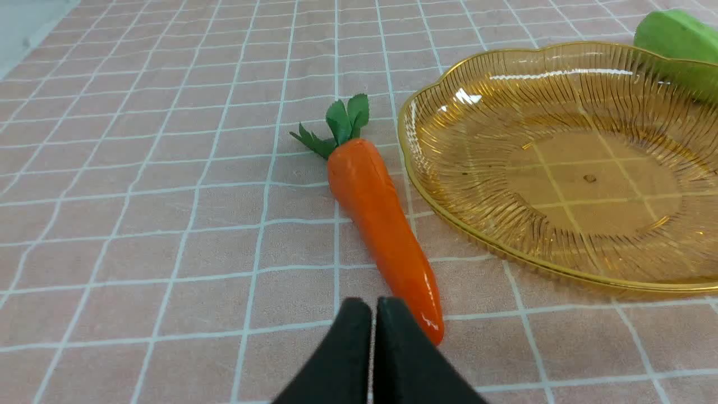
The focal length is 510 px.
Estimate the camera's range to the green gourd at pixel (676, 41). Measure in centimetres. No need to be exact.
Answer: 37 cm
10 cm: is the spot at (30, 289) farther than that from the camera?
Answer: yes
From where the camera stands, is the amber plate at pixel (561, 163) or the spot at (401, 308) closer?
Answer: the spot at (401, 308)
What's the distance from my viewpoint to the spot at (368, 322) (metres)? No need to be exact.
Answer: 0.10 m
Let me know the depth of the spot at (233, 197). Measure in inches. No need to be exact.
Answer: 13 in
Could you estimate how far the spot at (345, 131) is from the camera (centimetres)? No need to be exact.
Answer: 35 cm
